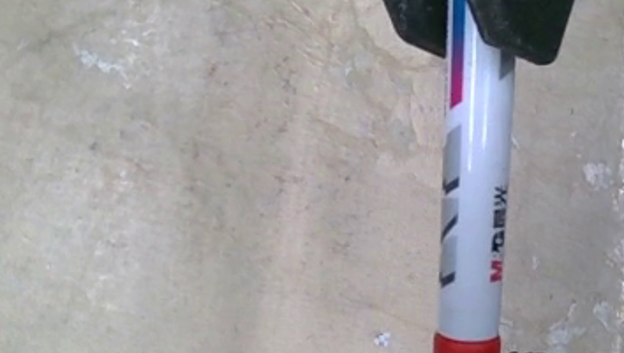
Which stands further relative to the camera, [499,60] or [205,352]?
[205,352]

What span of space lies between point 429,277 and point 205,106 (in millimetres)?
114

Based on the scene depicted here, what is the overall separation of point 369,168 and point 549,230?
0.076m

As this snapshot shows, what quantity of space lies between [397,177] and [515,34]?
20.5 centimetres

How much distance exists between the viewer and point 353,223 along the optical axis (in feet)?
0.993

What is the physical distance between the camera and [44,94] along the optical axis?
0.328 m

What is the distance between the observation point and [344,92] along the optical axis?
0.315 meters

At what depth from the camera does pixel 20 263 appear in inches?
12.35

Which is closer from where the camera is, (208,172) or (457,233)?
(457,233)

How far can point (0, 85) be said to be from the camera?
0.331 metres

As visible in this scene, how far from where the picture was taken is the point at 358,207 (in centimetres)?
30.4

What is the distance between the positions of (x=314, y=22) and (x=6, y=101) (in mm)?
128

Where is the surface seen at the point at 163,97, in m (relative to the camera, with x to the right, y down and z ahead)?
(-0.059, -0.031, 0.323)

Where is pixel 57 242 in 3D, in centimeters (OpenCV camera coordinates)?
(-9.8, 2.7, 31.4)

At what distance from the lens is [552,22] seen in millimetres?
103

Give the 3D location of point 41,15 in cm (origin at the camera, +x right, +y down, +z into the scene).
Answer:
(-10.9, -6.5, 33.6)

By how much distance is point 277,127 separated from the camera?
31.5 centimetres

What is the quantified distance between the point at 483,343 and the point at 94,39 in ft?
0.852

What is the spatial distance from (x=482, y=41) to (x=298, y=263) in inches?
8.08

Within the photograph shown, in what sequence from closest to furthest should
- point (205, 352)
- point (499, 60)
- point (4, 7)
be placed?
point (499, 60)
point (205, 352)
point (4, 7)

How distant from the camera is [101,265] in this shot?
1.017 feet

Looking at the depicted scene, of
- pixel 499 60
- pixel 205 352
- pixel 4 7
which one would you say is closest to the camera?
pixel 499 60
